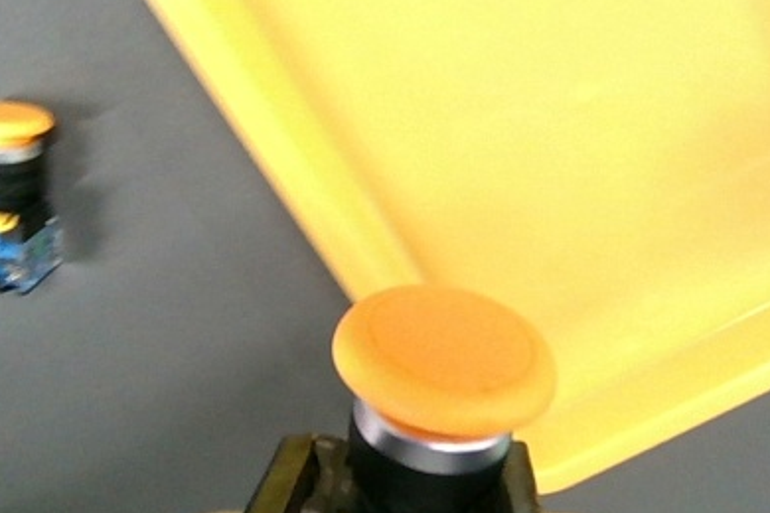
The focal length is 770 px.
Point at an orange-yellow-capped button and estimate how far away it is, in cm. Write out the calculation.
Position in the image: (443, 360)
Opposite edges: (334, 361), (551, 361)
Size in pixels = 551 - 334 = 217 px
Real size ≈ 3.8 cm
Depth = focal length · real size / size in pixels = 770 · 3.8 / 217 = 13.5 cm
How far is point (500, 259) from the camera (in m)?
0.366
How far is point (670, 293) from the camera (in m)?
0.376
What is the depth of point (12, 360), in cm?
37.6
